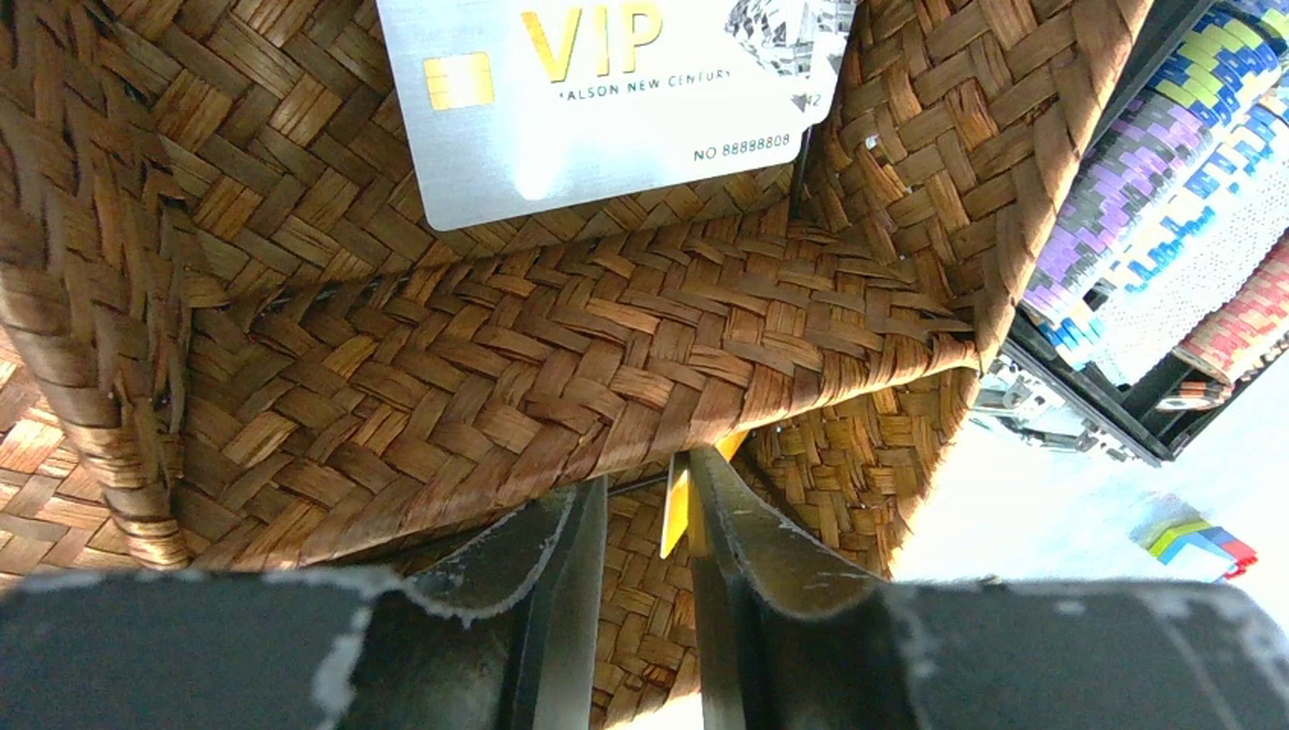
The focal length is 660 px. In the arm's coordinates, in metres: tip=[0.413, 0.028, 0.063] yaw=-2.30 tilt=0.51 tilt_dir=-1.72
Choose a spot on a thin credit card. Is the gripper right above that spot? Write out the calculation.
Thin credit card: at (575, 102)
Spot straight below the gripper: (604, 388)
Error right in the image: about -0.003 m
Error up in the image: about 0.071 m
Image right, in the arm's axes = (cos(yaw), sin(yaw)) = (cos(-2.30), sin(-2.30)) = (-0.666, -0.746)
Image up, in the arm's axes = (-sin(yaw), cos(yaw)) = (0.746, -0.666)
Move = error right * image right + error up * image up = -0.003 * (-0.666, -0.746) + 0.071 * (0.746, -0.666) = (0.055, -0.045) m
Goal = tip + move = (0.413, 0.028) + (0.055, -0.045) = (0.468, -0.017) m
Distance to move = sqrt(0.055^2 + (-0.045)^2) = 0.071 m
Lined up (within 0.02 m)? 0.071 >= 0.02, so no
